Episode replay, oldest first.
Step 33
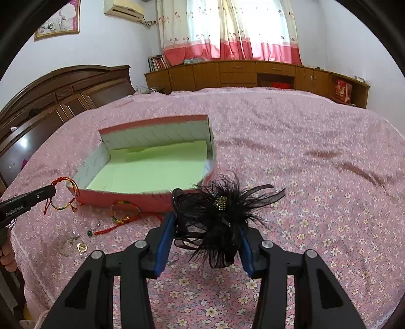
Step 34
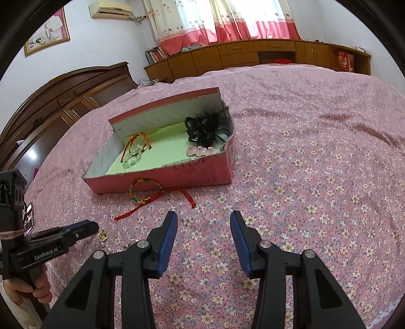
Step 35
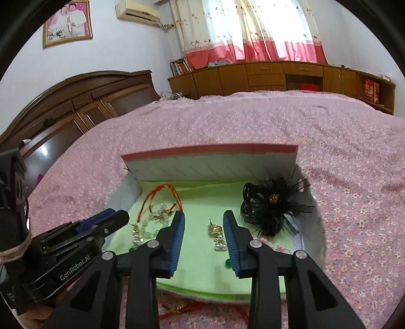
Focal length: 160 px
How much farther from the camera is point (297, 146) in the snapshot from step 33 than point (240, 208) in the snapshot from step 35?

7.2 centimeters.

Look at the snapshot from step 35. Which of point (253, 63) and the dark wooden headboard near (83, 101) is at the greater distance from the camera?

Point (253, 63).

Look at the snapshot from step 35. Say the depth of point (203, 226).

20.1 centimeters.

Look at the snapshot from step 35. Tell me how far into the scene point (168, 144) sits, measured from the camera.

43.0 centimeters.

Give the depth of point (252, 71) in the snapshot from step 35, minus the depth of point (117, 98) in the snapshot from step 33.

30.8 centimeters.

